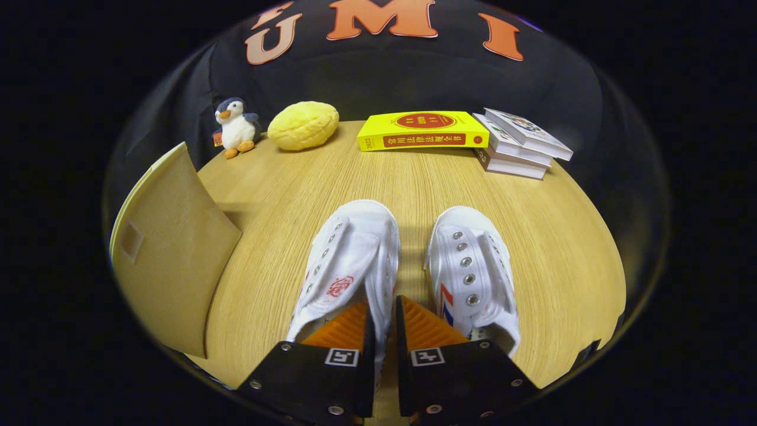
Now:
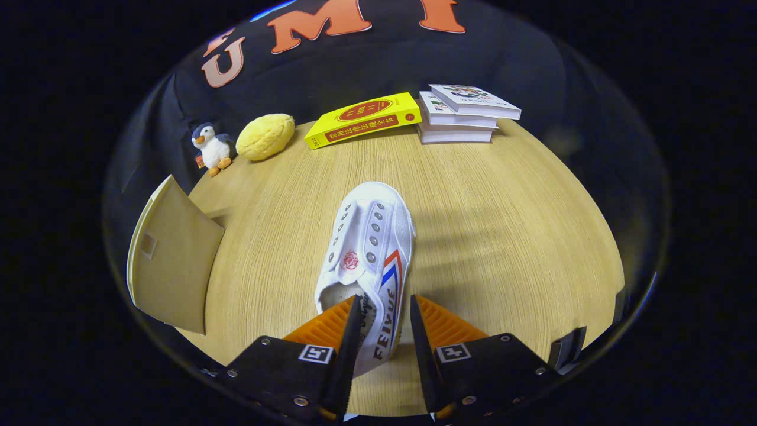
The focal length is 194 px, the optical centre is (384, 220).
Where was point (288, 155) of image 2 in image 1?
[330, 152]
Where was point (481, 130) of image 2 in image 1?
[537, 166]
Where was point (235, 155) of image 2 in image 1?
[261, 139]
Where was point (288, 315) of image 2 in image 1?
hidden
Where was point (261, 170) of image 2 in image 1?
[295, 163]
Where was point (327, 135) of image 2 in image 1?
[386, 139]
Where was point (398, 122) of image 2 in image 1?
[465, 142]
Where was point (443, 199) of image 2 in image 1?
[517, 233]
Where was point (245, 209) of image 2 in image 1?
[272, 208]
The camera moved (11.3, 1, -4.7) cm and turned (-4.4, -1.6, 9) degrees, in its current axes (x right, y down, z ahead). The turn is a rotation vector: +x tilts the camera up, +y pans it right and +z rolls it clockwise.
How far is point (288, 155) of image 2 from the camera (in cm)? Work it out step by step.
In image 1: (330, 152)
Lens distortion: too large to triangulate
Depth by eye ≈ 43.2 cm
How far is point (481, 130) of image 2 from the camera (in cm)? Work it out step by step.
In image 1: (537, 166)
Lens distortion: too large to triangulate
Depth by eye ≈ 34.4 cm
